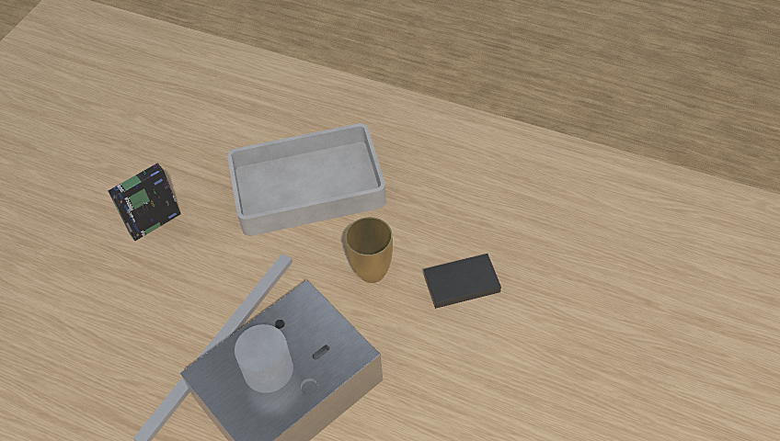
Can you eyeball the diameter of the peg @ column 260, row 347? approximately 53 millimeters
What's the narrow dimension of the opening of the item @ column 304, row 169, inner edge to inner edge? approximately 110 millimeters
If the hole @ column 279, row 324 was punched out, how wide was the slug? approximately 12 millimeters
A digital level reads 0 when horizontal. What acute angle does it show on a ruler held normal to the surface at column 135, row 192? approximately 0°
